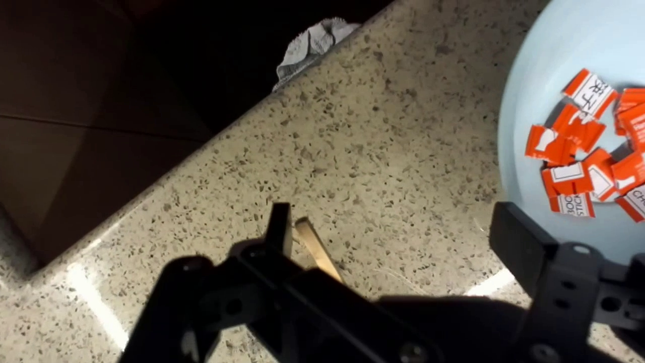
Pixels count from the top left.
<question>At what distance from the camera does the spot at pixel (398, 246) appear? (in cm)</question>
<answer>Roughly 24.8 cm</answer>
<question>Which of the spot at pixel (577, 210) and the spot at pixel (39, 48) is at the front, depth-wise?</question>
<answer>The spot at pixel (577, 210)</answer>
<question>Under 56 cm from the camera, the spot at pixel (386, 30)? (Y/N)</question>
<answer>Y</answer>
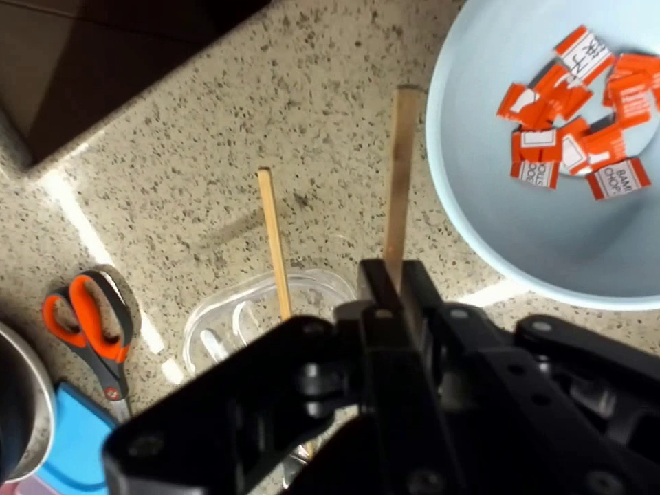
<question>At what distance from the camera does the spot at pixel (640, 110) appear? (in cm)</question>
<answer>Roughly 29.6 cm</answer>
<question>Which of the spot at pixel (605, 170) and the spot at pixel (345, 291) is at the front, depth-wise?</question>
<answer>The spot at pixel (605, 170)</answer>
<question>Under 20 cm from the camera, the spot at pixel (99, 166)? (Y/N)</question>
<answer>N</answer>
